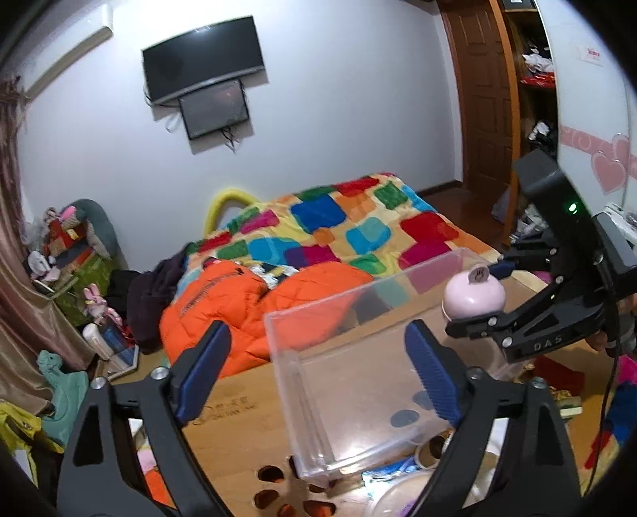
Depth to the spot at (514,311), please. I'd estimate 0.129 m.
Tell me how far it is between the spot at (154,291) and the spot at (204,158). That's roughly 0.990 m.
Is the spot at (251,93) at less than 0.76 m from the camera? No.
Between the spot at (204,158) and the spot at (302,306), which is further from where the shot was taken? The spot at (204,158), it's more distant.
Determine whether the spot at (153,329) is positioned at a distance of less than 0.9 m from the camera. Yes.
Work out how far the spot at (514,311) is from the spot at (302,306). Roughly 0.191 m in a straight line.
Kindly provide the distance between the spot at (440,196) and the spot at (251,93). 1.865 m or so.
How do the spot at (440,196) and the spot at (154,291) compare, which is closer to the camera? Going with the spot at (154,291).
